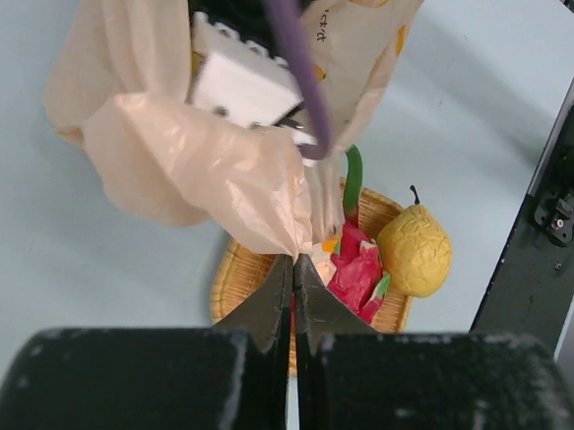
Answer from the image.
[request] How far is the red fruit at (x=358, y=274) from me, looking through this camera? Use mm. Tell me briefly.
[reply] 313 mm, roughly.
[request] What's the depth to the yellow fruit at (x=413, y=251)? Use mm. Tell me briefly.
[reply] The yellow fruit at (x=413, y=251) sits about 340 mm away.
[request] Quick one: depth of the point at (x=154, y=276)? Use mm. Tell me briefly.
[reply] 356 mm, roughly.
